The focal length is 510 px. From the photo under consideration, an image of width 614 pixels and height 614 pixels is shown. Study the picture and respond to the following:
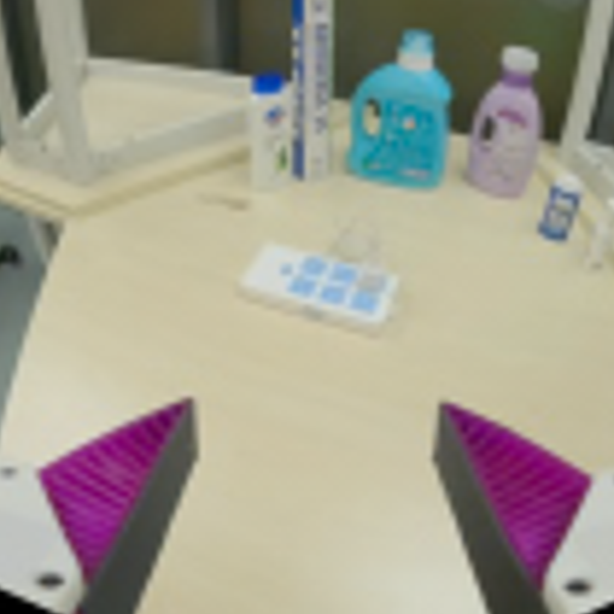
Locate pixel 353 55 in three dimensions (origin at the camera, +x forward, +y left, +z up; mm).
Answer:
(1154, -115, 617)

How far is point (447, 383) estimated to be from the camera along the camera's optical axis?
61.1 centimetres

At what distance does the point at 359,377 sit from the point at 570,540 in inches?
21.11

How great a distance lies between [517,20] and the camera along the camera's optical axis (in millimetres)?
939

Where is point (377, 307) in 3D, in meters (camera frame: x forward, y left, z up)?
(0.663, -0.091, -0.001)

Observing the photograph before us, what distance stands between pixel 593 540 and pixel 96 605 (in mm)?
95

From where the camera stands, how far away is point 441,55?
107.1cm

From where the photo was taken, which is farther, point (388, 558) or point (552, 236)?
point (552, 236)

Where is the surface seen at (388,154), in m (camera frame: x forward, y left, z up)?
(0.881, -0.147, 0.270)

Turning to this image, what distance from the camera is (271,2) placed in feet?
3.68

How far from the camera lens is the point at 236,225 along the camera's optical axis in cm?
83.5

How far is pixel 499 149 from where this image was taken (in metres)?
0.83

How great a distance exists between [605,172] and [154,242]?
0.82m

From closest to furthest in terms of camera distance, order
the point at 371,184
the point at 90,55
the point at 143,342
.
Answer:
the point at 143,342
the point at 371,184
the point at 90,55

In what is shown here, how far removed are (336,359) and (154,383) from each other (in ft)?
0.74

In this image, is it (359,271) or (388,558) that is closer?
(388,558)

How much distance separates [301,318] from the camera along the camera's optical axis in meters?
0.69

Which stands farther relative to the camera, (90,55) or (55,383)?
(90,55)

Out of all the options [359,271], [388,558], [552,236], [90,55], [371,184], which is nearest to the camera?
[388,558]

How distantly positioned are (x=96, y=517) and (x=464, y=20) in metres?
1.19

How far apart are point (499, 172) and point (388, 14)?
50.6 cm

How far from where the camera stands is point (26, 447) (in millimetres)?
526

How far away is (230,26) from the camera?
1.18m
